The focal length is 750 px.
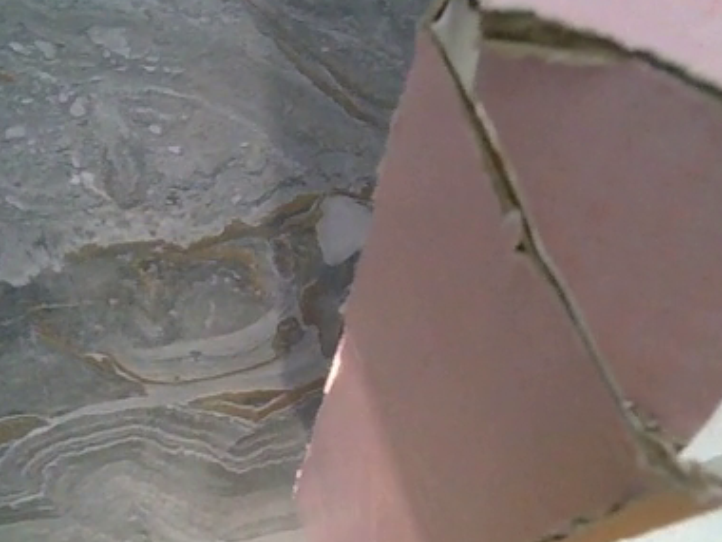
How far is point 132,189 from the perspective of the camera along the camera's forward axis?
0.179 metres

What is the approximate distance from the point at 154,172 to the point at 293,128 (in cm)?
3.9

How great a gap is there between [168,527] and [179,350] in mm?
39

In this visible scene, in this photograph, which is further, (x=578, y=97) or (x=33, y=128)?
(x=33, y=128)

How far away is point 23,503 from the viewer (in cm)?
14.8

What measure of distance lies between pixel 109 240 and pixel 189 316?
0.025 metres

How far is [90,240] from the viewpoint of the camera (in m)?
0.171

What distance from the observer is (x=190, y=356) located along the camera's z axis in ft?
0.556

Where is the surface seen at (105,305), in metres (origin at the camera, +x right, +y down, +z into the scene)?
(-0.057, 0.008, 0.167)

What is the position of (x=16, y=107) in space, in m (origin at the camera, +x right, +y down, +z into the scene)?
(-0.080, -0.038, 0.176)

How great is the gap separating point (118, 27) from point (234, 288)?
74 millimetres

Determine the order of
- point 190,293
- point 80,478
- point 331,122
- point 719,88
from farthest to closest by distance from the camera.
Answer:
1. point 331,122
2. point 190,293
3. point 80,478
4. point 719,88

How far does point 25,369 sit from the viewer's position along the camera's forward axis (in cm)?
15.7

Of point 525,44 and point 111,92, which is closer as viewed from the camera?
point 525,44

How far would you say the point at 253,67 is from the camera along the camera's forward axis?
0.201 m

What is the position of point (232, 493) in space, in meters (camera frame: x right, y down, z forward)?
(-0.028, 0.049, 0.162)

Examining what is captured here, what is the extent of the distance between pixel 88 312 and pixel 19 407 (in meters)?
0.025

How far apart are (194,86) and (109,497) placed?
10.3 cm

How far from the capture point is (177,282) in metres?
0.175

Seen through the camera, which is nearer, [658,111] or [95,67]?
[658,111]

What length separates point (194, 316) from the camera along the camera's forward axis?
17.3 cm

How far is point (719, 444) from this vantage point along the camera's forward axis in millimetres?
210

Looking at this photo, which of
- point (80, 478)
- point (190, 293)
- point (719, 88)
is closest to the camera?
point (719, 88)
